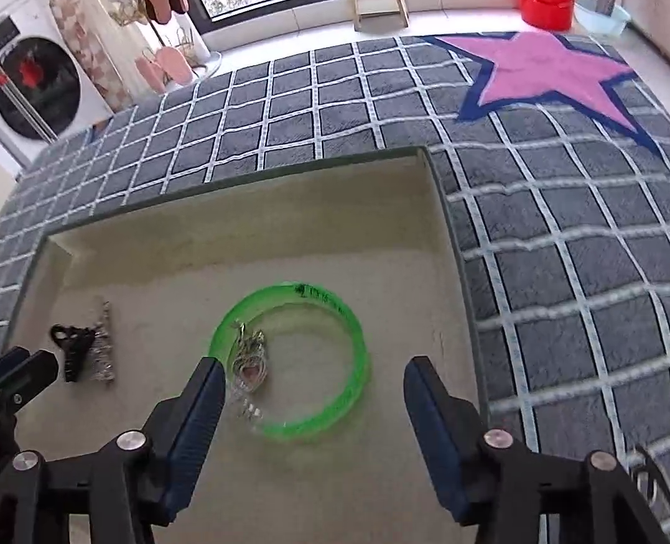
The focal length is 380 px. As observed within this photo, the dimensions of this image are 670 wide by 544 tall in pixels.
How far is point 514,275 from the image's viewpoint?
0.175m

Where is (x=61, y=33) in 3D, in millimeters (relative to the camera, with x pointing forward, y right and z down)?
(1163, -1242, -1109)

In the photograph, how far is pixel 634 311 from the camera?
14.7cm

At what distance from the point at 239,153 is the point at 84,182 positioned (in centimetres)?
19.2

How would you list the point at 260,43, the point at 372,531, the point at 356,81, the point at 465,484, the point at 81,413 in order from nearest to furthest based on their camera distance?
the point at 465,484
the point at 372,531
the point at 81,413
the point at 356,81
the point at 260,43

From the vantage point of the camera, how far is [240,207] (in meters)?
0.217

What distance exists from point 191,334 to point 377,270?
0.106 metres

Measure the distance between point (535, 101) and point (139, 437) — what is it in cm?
30.6

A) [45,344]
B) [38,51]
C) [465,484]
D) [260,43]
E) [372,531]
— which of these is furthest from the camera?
[260,43]

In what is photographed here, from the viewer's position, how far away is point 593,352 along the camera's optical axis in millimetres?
145

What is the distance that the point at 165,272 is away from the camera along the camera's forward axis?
0.738 ft

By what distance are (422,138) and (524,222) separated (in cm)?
9.2

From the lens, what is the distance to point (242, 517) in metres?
0.141

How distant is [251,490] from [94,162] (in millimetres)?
369

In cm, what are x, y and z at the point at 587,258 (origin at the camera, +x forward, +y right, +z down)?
(16.9, 13.3, -0.7)

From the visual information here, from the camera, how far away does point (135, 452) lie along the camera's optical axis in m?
0.067

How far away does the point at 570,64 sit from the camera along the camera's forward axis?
0.258 m

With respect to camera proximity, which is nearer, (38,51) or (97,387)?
(97,387)

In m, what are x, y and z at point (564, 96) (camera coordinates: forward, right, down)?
(0.238, 0.182, -0.136)

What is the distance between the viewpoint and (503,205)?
19.7cm

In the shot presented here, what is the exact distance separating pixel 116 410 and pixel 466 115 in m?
0.295

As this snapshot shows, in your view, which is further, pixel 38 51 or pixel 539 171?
pixel 38 51

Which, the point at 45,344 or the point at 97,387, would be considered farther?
the point at 45,344
